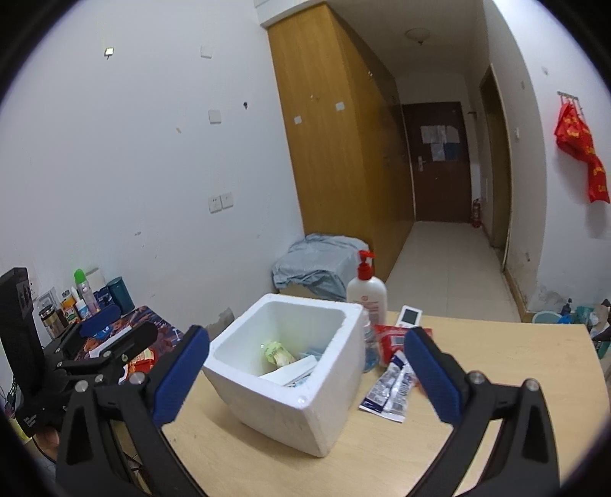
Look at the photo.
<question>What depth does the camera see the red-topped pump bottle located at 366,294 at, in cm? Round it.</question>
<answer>42 centimetres.</answer>
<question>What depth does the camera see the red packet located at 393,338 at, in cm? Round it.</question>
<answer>38 centimetres.</answer>
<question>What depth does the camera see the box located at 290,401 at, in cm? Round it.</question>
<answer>19 centimetres.</answer>
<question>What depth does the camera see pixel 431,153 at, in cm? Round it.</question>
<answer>316 centimetres.</answer>
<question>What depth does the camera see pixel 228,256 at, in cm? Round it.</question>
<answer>134 centimetres.</answer>
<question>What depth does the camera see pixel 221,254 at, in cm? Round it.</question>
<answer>130 centimetres.</answer>
